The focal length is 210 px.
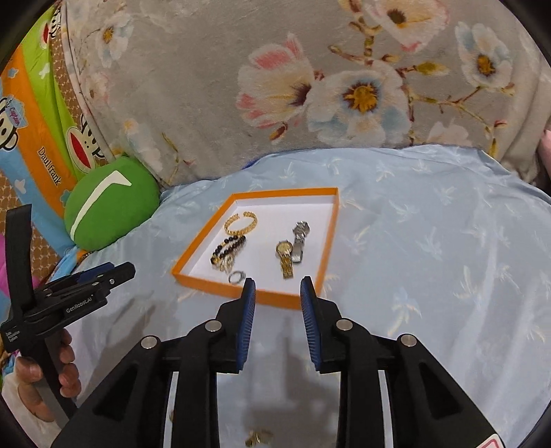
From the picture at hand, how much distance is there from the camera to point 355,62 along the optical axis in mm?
288

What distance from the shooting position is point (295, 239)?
292 millimetres

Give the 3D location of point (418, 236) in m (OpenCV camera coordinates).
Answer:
(0.192, 0.015, 0.241)

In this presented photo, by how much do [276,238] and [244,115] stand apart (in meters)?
0.290

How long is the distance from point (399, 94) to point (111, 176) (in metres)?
0.785

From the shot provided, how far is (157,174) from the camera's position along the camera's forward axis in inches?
22.73

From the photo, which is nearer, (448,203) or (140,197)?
(448,203)

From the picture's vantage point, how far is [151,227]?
46.5 centimetres

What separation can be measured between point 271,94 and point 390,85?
238 mm

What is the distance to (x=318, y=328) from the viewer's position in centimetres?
7.7

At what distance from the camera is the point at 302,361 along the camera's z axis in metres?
0.167

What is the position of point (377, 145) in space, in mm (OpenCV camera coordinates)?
(221, -173, 408)

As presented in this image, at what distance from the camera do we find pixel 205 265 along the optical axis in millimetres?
316

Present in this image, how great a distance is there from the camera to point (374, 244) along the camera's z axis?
10.22 inches

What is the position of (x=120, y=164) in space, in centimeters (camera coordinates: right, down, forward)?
(-50.5, -19.8, 55.0)

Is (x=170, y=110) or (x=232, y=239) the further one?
(x=170, y=110)

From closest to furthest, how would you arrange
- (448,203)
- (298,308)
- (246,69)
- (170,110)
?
(298,308), (448,203), (246,69), (170,110)

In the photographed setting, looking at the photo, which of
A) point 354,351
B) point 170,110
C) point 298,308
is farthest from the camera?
point 170,110

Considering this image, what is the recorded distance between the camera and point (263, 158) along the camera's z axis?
0.493 m

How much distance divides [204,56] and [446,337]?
579 millimetres

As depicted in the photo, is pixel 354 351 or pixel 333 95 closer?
pixel 354 351

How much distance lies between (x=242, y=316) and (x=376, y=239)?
0.771 feet

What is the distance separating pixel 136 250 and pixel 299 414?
1.485ft
